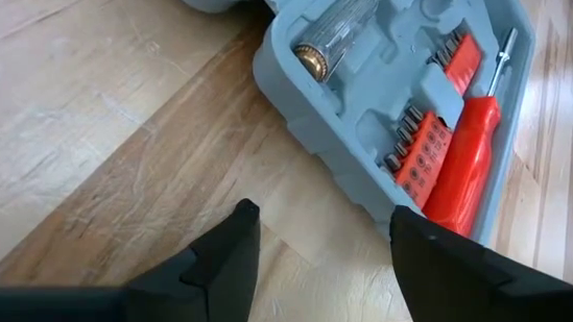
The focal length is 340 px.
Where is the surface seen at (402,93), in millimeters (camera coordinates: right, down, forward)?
(46, -27, 133)

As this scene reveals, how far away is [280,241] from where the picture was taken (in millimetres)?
107

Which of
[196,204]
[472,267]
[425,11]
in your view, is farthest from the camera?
[425,11]

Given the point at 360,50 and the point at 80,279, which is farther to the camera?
the point at 360,50

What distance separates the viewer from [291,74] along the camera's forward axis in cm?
9.4

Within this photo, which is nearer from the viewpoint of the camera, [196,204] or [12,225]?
[12,225]

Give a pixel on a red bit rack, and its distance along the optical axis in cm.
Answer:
(421, 150), 13.0 cm

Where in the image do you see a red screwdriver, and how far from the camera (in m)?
(470, 165), 0.140 m

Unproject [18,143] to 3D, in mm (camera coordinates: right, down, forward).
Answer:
(-61, -4, 78)

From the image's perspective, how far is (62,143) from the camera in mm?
83

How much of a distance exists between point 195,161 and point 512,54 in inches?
8.16

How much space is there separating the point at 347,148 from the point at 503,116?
0.402 ft

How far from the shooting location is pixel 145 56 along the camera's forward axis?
3.89 inches

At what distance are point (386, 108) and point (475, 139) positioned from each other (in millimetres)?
53

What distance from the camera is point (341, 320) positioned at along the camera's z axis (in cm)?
11.8

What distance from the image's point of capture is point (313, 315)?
112mm

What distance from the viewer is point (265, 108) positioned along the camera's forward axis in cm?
11.4

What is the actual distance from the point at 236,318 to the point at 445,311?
1.82 inches

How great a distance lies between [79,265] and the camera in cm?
8.0
